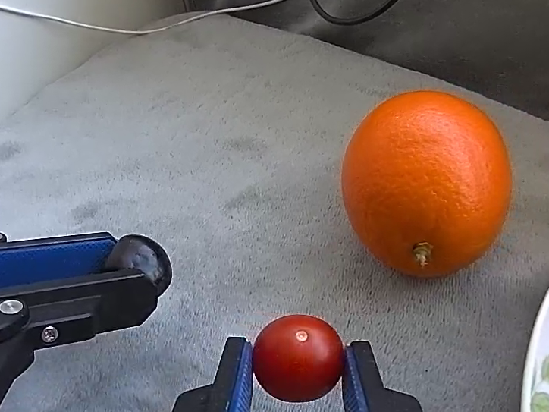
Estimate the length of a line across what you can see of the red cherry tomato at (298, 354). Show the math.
Actual size: about 2.3 cm
Endpoints: (298, 315), (298, 401)
Apparent size = 401 - 315 = 86 px
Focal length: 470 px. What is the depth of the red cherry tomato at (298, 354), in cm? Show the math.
Depth = focal length * actual size / apparent size = 470 * 2.3 / 86 = 12.6 cm
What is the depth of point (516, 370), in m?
0.145
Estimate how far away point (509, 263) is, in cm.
17.2
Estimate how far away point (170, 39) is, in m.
0.335
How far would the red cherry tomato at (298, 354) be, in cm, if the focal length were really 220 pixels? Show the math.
Depth = focal length * actual size / apparent size = 220 * 2.3 / 86 = 5.9 cm
